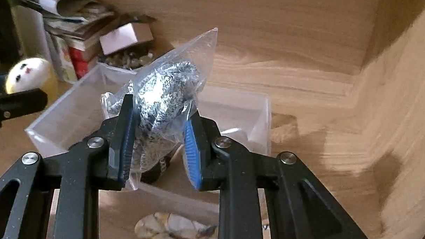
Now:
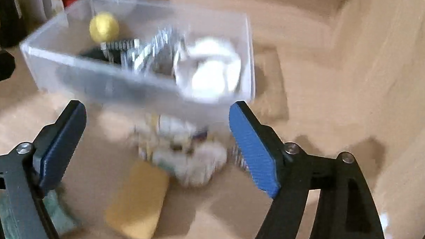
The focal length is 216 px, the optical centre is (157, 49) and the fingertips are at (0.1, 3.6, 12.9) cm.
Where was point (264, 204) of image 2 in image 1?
out of view
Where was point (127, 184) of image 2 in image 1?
out of view
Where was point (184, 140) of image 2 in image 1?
[191, 236]
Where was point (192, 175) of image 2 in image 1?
out of view
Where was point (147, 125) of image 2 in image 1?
[156, 221]
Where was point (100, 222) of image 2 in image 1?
out of view
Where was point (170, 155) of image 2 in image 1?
out of view
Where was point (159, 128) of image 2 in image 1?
[168, 226]
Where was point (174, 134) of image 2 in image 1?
[182, 230]
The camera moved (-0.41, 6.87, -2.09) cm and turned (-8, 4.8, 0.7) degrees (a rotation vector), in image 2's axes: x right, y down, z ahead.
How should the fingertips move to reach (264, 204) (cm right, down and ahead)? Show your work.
In image 1: out of view, so can't triangulate
Estimated depth: about 14.0 cm
Right of the camera: about 9.7 cm
Down from the camera: about 14.1 cm
Offset = (right, down, depth) - fingertips = (9.7, 14.1, 14.0) - (0.1, 3.6, 12.9) = (9.6, 10.5, 1.1) cm
Would closing now pinch that exact spot? no
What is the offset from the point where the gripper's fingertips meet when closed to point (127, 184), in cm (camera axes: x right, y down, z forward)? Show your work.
In image 1: out of view, so can't triangulate
Estimated depth: about 14.3 cm
Right of the camera: about -2.3 cm
Down from the camera: about 10.6 cm
Offset = (right, down, depth) - fingertips = (-2.3, 10.6, 14.3) - (0.1, 3.6, 12.9) = (-2.4, 7.0, 1.4) cm
Would closing now pinch that exact spot? no
